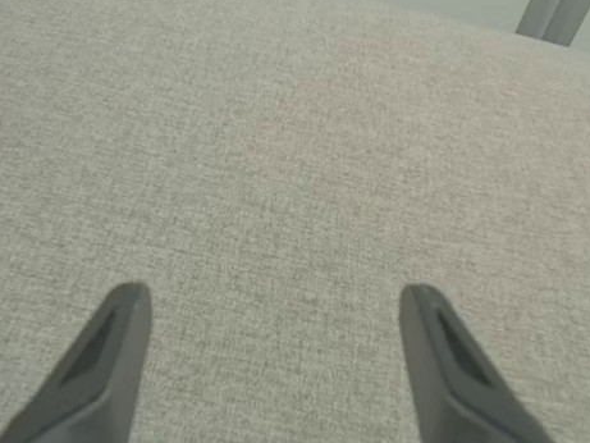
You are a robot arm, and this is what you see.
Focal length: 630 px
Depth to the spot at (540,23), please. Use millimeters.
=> Approximately 705mm.
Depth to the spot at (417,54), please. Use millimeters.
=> Approximately 327mm.
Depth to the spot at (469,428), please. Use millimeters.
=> Approximately 83mm.
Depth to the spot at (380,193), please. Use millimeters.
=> Approximately 230mm.
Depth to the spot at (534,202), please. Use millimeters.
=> Approximately 246mm.
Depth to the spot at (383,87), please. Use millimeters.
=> Approximately 291mm.
